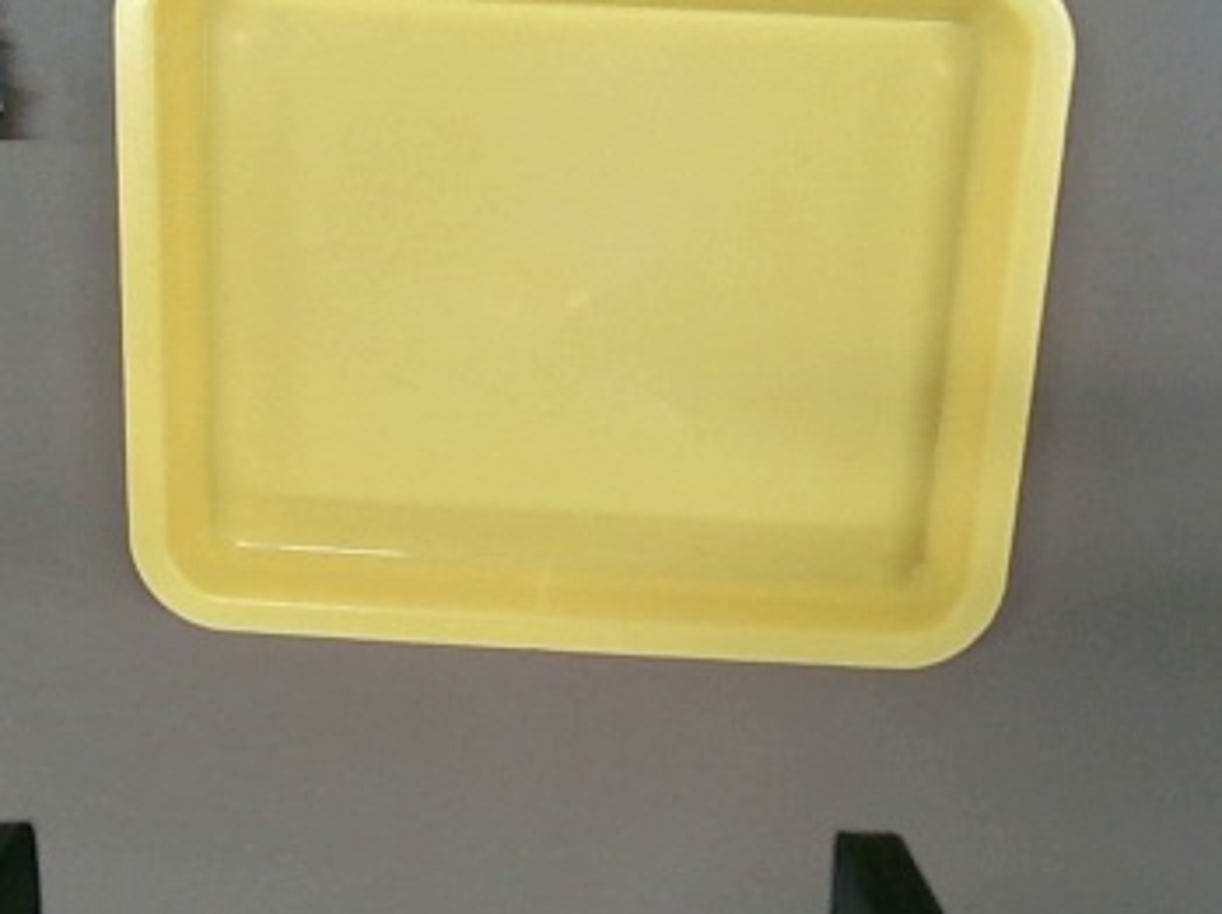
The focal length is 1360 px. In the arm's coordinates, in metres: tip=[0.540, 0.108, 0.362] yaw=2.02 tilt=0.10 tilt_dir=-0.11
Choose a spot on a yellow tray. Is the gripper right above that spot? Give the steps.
Yellow tray: pixel (589, 281)
Where the gripper would land: (555, 333)
Gap right in the picture ≈ 0.014 m
Gap up in the picture ≈ 0.020 m
Picture right, in the arm's axes = (cos(yaw), sin(yaw)) = (cos(2.02), sin(2.02)) = (-0.434, 0.901)
Picture up, in the arm's axes = (-sin(yaw), cos(yaw)) = (-0.901, -0.434)
Move = gap right × picture right + gap up × picture up = 0.014 × (-0.434, 0.901) + 0.020 × (-0.901, -0.434) = (-0.024, 0.004) m
Goal = tip + move = (0.540, 0.108) + (-0.024, 0.004) = (0.516, 0.112) m
Length of the move = √((-0.024)² + 0.004²) = 0.024 m
Lined up (within 0.02 m)? 0.024 ≥ 0.02, so no
